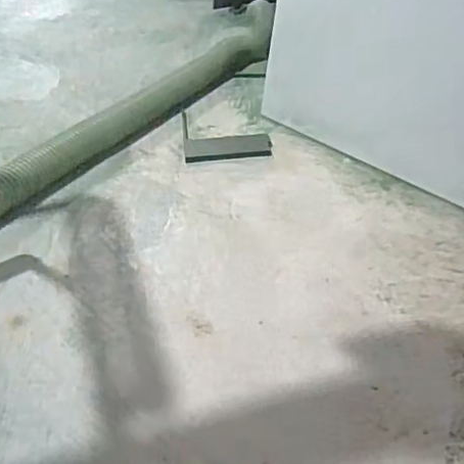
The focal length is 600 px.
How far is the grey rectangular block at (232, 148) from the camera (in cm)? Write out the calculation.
Opposite edges: (184, 151), (271, 144)
True span ≈ 24.6 cm
Span in pixels = √((271 − 184)² + (151 − 144)²) = 87 px
Depth = focal length × true span / span in pixels = 600 × 24.6 / 87 = 169.7 cm
